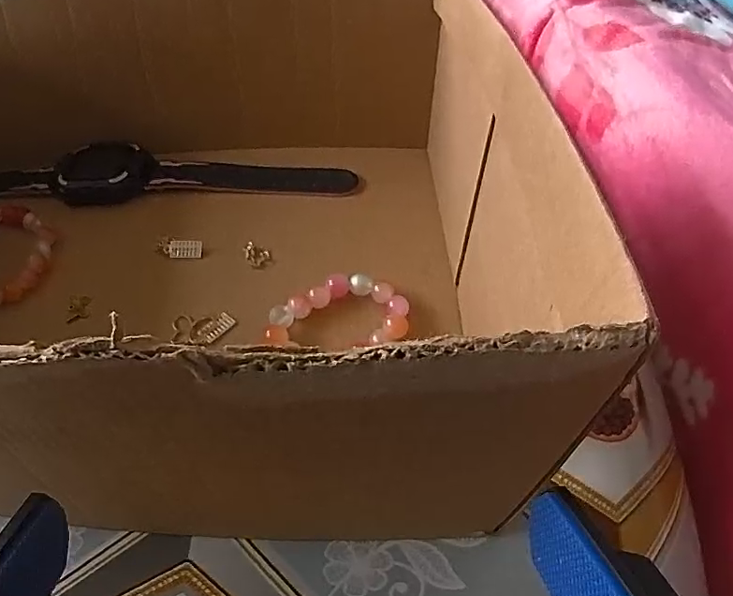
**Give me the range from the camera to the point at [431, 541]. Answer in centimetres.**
18.1 centimetres

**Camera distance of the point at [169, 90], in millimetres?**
283 millimetres

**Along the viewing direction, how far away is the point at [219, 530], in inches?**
6.7 inches

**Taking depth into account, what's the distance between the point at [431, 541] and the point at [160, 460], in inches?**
4.0 inches

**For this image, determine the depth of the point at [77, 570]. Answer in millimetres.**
163 millimetres

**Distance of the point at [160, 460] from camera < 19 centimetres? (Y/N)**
Y

